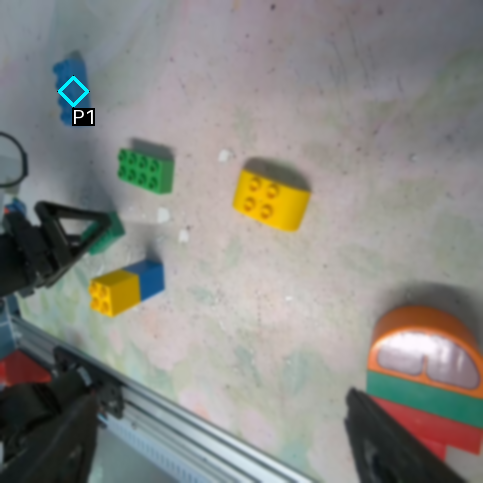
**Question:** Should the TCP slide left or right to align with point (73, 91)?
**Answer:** Left.

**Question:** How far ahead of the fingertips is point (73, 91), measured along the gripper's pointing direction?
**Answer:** 304 millimetres.

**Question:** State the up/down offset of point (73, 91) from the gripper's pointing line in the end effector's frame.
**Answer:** 100 millimetres up.

